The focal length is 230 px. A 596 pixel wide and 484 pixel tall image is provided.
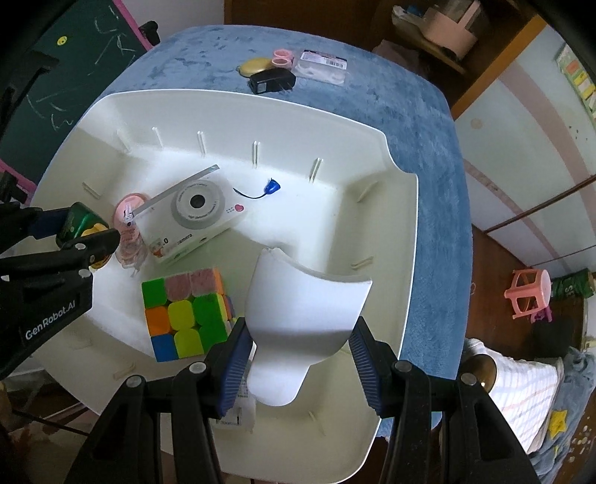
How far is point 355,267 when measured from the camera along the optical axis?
198 mm

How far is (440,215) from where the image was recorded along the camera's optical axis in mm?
240

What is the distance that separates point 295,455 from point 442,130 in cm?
46.1

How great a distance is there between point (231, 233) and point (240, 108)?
10.7cm

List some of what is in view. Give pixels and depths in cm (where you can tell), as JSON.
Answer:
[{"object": "white bin", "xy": [402, 230], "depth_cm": 14.0}, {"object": "pink stool", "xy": [528, 293]}]

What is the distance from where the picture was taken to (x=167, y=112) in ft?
0.49

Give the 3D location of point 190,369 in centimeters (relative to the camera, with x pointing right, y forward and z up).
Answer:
(-4.2, 7.2, -4.0)

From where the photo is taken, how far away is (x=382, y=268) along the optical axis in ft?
0.51

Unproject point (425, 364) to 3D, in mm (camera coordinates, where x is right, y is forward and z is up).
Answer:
(129, 198, -106)

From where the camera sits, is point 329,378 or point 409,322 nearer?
point 329,378

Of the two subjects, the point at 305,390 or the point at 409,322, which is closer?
the point at 305,390

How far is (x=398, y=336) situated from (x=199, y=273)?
0.400 ft

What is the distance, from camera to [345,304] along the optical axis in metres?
0.10

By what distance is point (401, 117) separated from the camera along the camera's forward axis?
271 millimetres

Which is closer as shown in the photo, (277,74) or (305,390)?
(305,390)

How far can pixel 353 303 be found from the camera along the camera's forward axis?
0.10 m

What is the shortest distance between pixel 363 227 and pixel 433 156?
186 mm

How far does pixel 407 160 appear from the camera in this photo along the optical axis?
0.820ft
